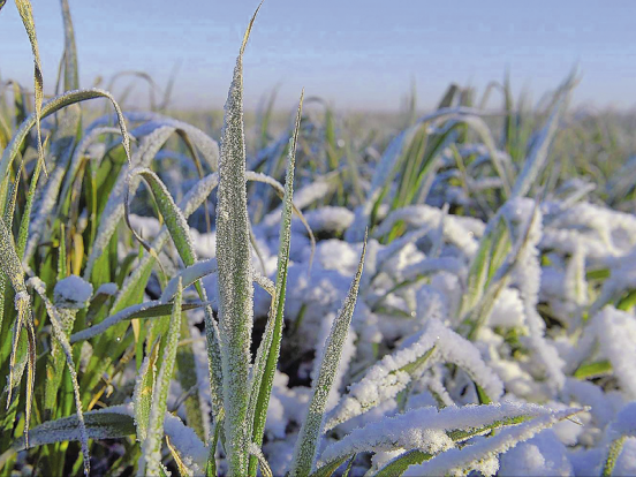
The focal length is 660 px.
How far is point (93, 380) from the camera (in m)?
0.33
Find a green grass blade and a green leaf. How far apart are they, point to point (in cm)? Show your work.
Green grass blade: pixel (45, 113), depth: about 27.2 cm
Green leaf: pixel (73, 433), depth: about 27.5 cm
Gap in the image plane: about 13.4 cm
Depth gap = 27.5 - 27.2 = 0.3 cm
Straight-line distance = sqrt(gap in the image plane^2 + depth gap^2) = sqrt(13.4^2 + 0.3^2) = 13.4 cm
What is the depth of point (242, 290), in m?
0.23
